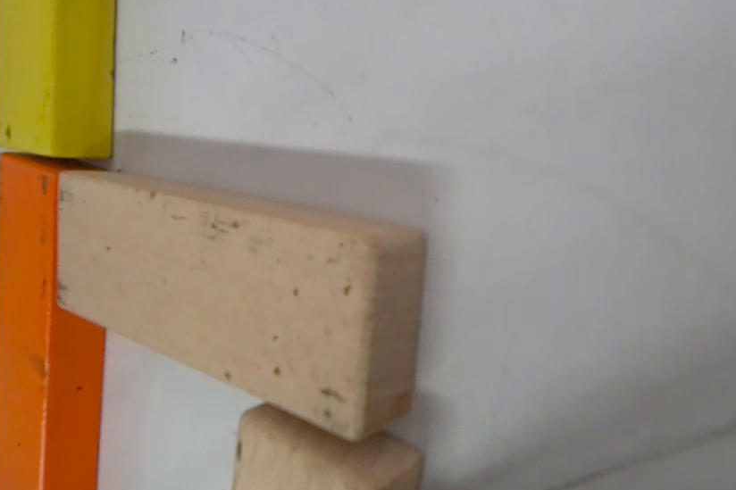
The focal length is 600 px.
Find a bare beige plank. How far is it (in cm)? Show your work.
Position in the image: (278, 295)
Edges: (219, 377), (253, 199)
Span in the image = sqrt((253 - 219)^2 + (377 - 199)^2) = 181 px
True span: about 2.9 cm
Depth = focal length * true span / span in the image = 600 * 2.9 / 181 = 9.6 cm
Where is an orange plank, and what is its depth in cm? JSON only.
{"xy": [46, 403], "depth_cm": 13.9}
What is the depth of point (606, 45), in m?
0.08
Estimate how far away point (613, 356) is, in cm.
7.9
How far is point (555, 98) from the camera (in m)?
0.08
